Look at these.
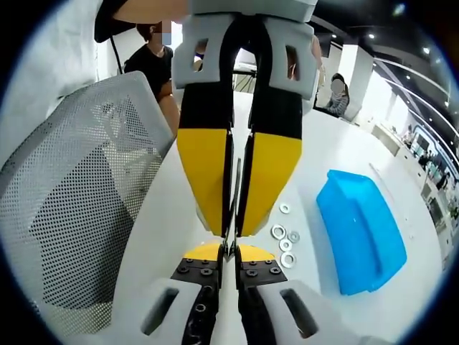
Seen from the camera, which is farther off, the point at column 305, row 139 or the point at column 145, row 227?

I'd go with the point at column 305, row 139.

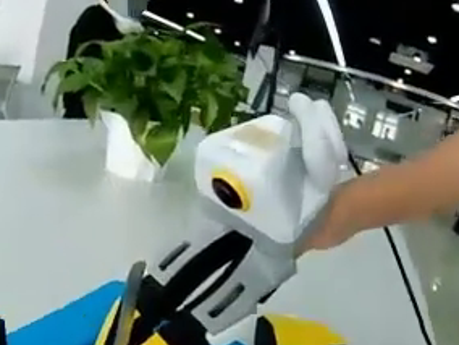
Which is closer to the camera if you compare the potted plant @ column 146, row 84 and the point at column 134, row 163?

That's the potted plant @ column 146, row 84.

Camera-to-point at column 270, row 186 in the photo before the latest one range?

Roughly 6.0 cm from the viewpoint.

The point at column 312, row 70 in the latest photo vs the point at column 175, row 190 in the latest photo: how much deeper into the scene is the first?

Depth difference is 505.3 cm.

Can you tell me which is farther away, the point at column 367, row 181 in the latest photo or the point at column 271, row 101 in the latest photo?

The point at column 271, row 101 in the latest photo.

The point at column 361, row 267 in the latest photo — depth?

About 54.6 cm.

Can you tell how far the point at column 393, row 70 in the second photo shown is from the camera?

It's roughly 533.9 cm from the lens.

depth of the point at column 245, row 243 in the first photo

It's 15.0 cm away.

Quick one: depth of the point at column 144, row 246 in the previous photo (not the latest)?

That's 12.9 cm.

